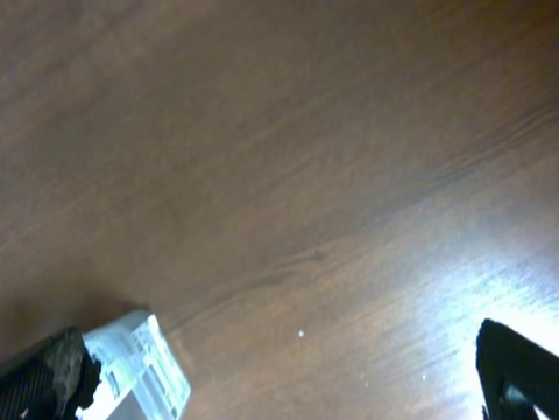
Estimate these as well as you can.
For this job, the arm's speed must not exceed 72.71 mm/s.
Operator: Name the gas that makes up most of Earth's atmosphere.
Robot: Nitrogen
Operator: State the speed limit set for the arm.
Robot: 72.71 mm/s
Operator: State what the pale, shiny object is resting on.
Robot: The pale, shiny object is on a brown wooden surface.
Operator: From this vantage point, how far off is the point @ (146, 364)?
Robot: About 13.3 inches.
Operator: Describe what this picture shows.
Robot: A brown wooden surface with a bright glare at the lower right, a pale plastic-looking object at the lower left, and two black gripper fingers at the bottom edges.
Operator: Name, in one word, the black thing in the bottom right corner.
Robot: Gripper
